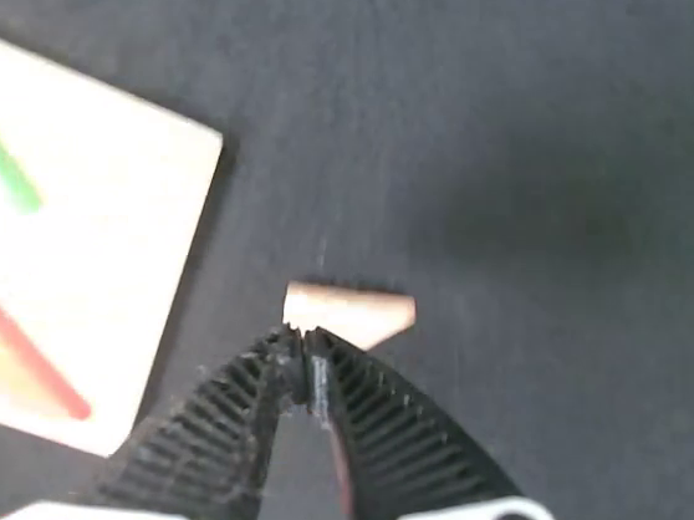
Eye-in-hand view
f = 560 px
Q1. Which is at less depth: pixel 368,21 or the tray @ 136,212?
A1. pixel 368,21

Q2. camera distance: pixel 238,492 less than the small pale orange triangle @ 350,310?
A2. Yes

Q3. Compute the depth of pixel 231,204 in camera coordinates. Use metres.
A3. 0.14

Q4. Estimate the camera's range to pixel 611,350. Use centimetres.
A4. 16

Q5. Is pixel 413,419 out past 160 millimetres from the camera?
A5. No

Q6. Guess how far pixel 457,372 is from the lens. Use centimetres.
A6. 16

